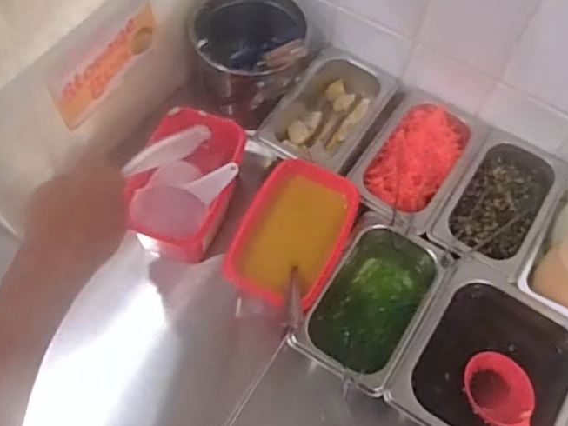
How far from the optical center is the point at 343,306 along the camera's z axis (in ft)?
2.221

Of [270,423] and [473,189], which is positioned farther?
[473,189]

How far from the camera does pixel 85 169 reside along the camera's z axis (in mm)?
506

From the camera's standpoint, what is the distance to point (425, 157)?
2.377 ft

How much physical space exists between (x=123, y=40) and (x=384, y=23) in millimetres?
297

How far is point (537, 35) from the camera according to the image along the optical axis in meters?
0.609

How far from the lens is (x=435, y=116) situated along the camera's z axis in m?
0.759

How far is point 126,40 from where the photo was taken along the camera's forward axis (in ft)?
2.116

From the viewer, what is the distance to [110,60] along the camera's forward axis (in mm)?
641

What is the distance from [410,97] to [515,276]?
25.6cm

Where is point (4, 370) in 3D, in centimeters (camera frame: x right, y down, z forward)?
(-19.1, 10.8, 41.8)

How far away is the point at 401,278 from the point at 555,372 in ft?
0.594

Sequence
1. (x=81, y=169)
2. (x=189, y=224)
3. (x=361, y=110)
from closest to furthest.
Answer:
(x=81, y=169) → (x=189, y=224) → (x=361, y=110)

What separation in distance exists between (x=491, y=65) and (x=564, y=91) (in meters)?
0.080

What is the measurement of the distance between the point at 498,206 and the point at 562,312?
0.149 metres

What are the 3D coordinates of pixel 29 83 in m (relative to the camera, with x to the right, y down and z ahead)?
(-0.236, -0.120, 0.563)

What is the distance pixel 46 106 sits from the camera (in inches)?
23.25

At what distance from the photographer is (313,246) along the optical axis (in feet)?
2.324

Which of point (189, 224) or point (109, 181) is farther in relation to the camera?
point (189, 224)

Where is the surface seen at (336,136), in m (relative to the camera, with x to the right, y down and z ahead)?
(0.065, -0.095, 0.762)

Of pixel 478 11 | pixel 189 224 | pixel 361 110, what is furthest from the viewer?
pixel 361 110

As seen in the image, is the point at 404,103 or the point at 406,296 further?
the point at 404,103

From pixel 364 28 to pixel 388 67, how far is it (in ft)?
0.187
